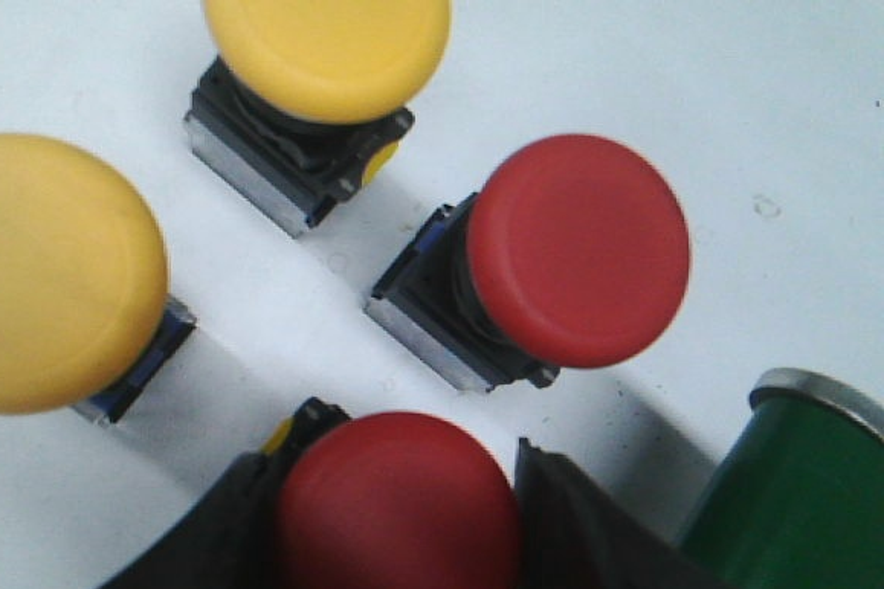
[request] Should someone behind the camera, looking the same way, grab the yellow button at [37, 267] with their right or left hand if they want to reach across their body?
[reply] right
[request] A crop window is centered on the yellow button at [37, 267]. To re-center it on the red button at [576, 235], which way should it slide, left or right?
[reply] right
